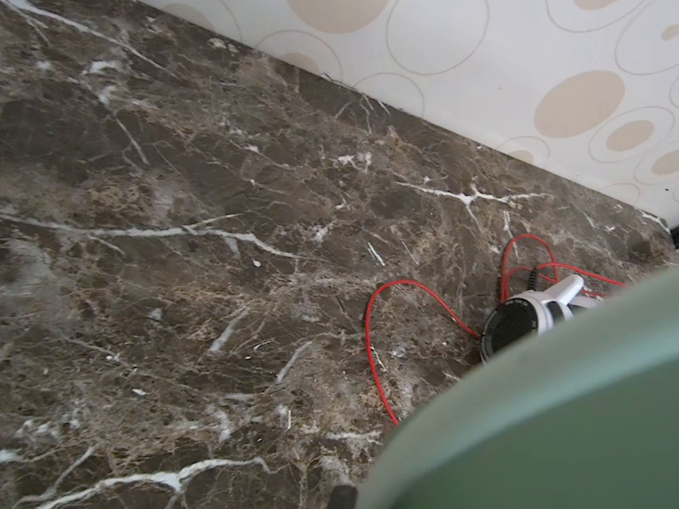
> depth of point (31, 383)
25.8 centimeters
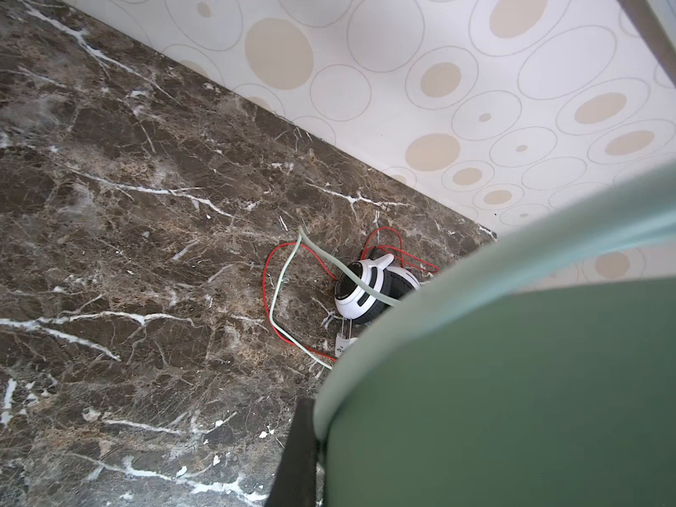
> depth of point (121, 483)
29.8 centimeters
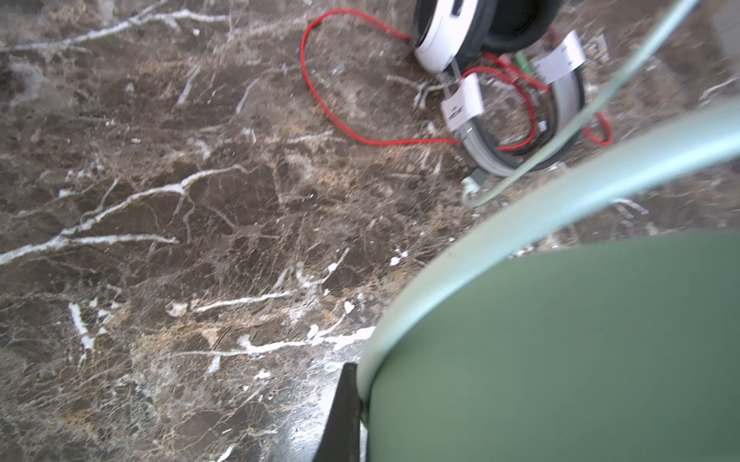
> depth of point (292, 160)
26.3 centimeters
